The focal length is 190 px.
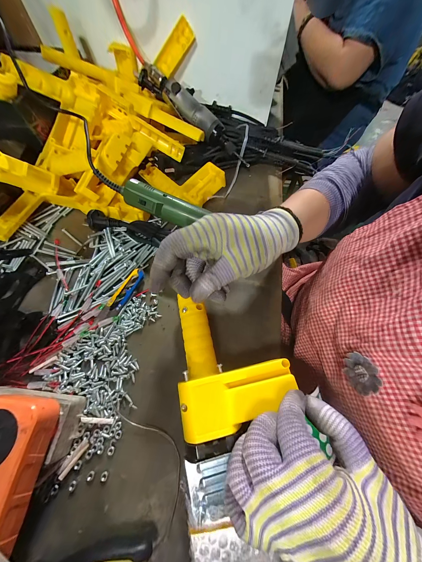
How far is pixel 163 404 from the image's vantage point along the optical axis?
0.729ft

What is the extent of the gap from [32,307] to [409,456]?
426 millimetres

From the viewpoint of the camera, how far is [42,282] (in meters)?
0.285

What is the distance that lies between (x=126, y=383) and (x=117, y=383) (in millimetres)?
10

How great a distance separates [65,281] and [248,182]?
1.239ft

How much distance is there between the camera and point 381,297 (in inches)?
6.88

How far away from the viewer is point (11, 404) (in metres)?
0.162

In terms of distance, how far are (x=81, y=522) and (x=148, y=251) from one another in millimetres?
307

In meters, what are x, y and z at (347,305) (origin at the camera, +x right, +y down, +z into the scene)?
(0.142, 0.025, 0.201)

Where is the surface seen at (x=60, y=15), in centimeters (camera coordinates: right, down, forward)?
(-25.0, -44.1, 31.9)

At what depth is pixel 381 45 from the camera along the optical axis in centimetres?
58.8

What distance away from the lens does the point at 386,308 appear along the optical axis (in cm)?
16.6

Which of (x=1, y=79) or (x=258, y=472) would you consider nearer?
(x=258, y=472)

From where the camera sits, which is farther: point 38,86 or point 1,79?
point 38,86

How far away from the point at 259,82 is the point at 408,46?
0.700 meters

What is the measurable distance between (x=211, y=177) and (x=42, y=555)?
1.607 feet

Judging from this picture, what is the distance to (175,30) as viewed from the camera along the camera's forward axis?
1.123 ft

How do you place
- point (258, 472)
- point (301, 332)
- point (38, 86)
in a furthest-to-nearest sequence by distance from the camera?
point (38, 86) > point (301, 332) > point (258, 472)

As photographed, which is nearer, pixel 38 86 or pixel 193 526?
pixel 193 526

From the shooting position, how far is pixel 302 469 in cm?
12.1

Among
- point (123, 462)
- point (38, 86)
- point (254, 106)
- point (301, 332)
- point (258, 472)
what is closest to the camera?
point (258, 472)

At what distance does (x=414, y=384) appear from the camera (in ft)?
0.467

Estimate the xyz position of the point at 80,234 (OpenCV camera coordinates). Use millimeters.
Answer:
(-222, -79, 327)
